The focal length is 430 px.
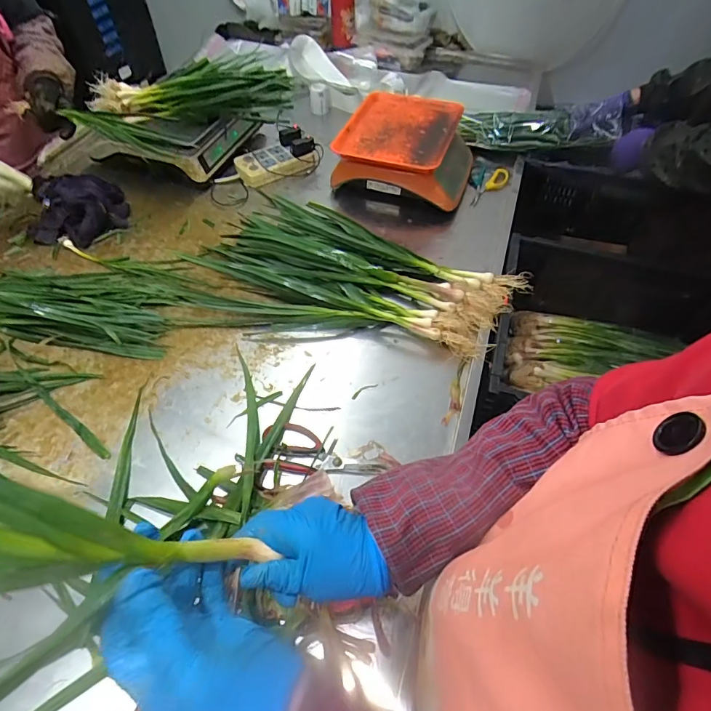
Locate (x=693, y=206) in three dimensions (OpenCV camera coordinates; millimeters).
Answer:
(574, -254, 738)

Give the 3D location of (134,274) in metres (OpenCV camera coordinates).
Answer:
(-0.427, -0.157, 0.840)

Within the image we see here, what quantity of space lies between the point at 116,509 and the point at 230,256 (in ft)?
1.64

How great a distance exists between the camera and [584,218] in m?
1.38

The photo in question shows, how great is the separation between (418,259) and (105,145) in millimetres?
809

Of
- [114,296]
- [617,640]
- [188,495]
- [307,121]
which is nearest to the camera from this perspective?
[617,640]

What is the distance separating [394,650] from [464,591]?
30.3 cm

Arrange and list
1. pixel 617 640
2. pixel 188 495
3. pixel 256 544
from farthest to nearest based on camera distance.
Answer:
1. pixel 188 495
2. pixel 256 544
3. pixel 617 640

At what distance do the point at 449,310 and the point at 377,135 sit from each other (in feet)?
1.55

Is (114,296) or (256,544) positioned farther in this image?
(114,296)

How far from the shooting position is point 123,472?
612mm

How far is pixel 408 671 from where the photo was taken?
18.41 inches

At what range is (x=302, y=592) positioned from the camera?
1.088 feet

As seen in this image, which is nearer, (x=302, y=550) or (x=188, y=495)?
(x=302, y=550)

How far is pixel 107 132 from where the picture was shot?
34.66 inches

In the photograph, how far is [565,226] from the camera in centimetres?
141.1

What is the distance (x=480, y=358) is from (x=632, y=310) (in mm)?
437

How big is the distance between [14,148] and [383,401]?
3.500 ft

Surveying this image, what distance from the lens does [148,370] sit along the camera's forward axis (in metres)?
0.72

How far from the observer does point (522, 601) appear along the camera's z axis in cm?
20.0

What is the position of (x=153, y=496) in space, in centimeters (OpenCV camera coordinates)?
(-27.5, 19.2, 58.9)

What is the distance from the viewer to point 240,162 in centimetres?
104.9

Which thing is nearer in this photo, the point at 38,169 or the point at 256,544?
the point at 256,544
